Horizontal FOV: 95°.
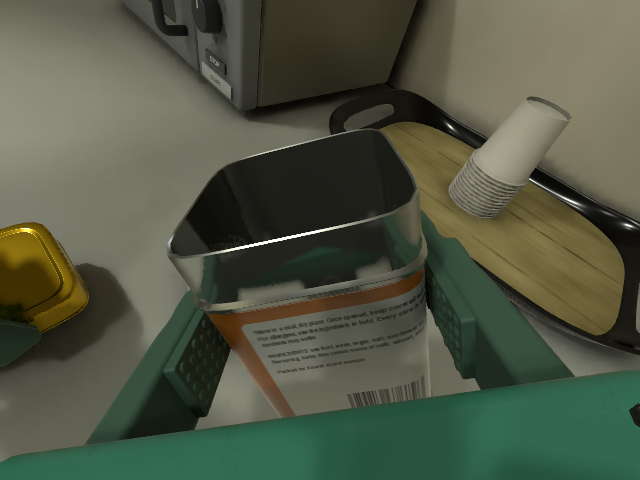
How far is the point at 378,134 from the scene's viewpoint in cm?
12.0

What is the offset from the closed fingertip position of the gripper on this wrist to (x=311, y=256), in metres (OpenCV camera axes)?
(-0.003, 0.003, -0.071)

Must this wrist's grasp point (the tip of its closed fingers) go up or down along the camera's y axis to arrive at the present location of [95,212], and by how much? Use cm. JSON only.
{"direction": "up", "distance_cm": 2.7}

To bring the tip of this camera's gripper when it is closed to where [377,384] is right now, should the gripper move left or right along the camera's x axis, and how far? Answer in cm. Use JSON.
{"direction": "right", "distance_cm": 2.1}

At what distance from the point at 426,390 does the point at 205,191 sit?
12.0 centimetres

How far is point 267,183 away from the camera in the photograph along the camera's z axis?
0.142 metres

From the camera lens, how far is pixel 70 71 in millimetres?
401

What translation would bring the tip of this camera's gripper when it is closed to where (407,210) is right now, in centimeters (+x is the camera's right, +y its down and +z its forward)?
(2.0, -0.9, -7.5)

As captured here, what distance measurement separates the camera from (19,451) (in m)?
0.164

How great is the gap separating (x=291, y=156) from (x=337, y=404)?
107 millimetres

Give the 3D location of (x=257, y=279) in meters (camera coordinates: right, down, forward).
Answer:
(-0.017, 0.011, 0.080)

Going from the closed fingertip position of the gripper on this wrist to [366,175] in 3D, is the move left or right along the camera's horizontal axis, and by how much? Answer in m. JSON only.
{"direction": "right", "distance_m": 0.021}

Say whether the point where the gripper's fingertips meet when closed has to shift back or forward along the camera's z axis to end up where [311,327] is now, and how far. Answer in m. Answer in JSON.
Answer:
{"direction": "back", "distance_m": 0.055}

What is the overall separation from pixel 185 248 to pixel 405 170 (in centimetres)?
7.2

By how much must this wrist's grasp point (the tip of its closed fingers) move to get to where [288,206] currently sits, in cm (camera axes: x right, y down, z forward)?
(-1.7, -1.9, 0.3)

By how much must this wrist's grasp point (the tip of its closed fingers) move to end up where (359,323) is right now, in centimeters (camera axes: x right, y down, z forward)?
(1.1, 2.4, -5.6)

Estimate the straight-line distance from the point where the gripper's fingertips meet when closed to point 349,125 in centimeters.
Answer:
37.3

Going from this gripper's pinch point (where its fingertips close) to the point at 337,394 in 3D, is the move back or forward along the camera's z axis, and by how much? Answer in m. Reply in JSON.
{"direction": "back", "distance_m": 0.031}

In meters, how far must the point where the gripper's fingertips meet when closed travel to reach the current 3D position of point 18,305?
0.178

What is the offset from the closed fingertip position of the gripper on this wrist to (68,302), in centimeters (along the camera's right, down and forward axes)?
(-15.2, 3.6, 3.2)
